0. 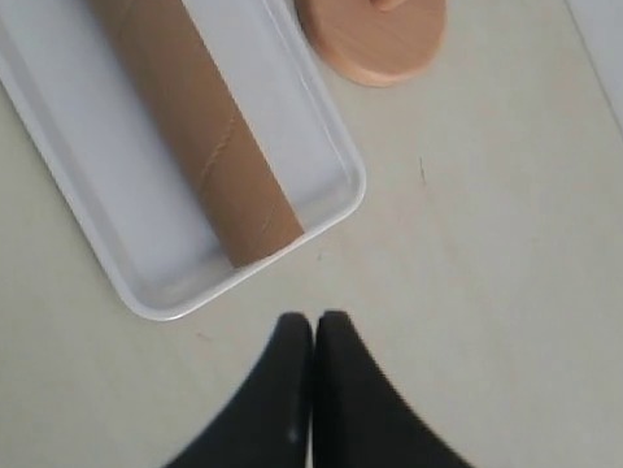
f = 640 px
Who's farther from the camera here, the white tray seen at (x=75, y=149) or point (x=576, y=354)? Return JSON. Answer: {"result": "point (x=576, y=354)"}
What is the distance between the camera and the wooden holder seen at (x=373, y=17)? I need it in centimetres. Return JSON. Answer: {"result_cm": 47.7}
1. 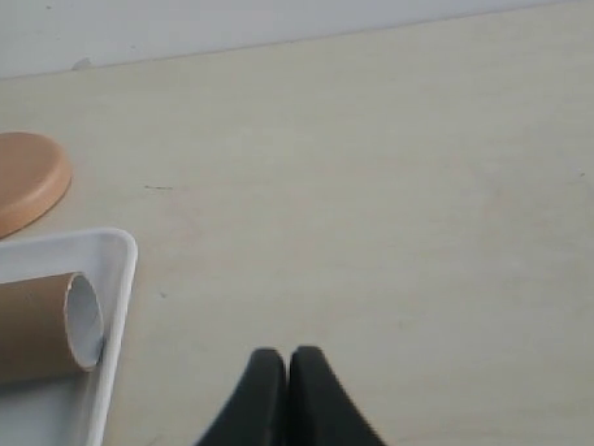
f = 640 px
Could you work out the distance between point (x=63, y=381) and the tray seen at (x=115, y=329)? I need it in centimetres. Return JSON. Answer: {"result_cm": 3.7}
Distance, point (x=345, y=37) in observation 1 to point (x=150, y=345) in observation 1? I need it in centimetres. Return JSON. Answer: {"result_cm": 41.3}
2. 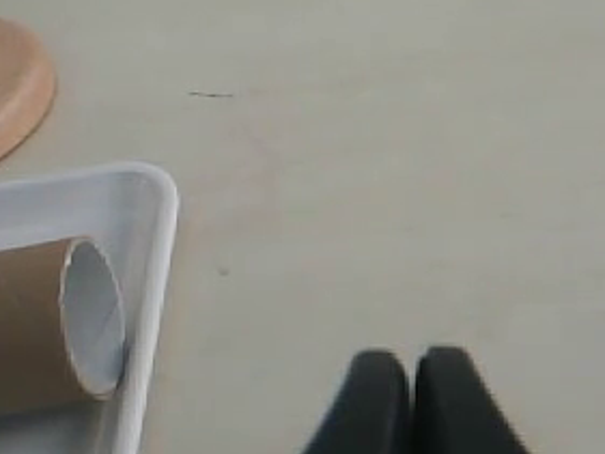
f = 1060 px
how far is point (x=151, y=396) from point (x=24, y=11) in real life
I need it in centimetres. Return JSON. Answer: {"result_cm": 29.8}
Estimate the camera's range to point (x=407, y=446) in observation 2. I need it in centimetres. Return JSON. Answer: {"result_cm": 9.6}
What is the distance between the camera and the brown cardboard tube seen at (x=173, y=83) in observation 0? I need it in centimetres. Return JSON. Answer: {"result_cm": 36.6}
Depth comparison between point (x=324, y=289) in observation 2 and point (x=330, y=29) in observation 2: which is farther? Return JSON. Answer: {"result": "point (x=330, y=29) in observation 2"}
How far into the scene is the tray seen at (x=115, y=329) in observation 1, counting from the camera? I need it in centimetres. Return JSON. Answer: {"result_cm": 35.2}
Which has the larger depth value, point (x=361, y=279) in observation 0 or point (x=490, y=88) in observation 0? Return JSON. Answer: {"result": "point (x=490, y=88) in observation 0"}
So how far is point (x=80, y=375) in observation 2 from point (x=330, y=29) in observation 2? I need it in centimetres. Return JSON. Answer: {"result_cm": 23.2}
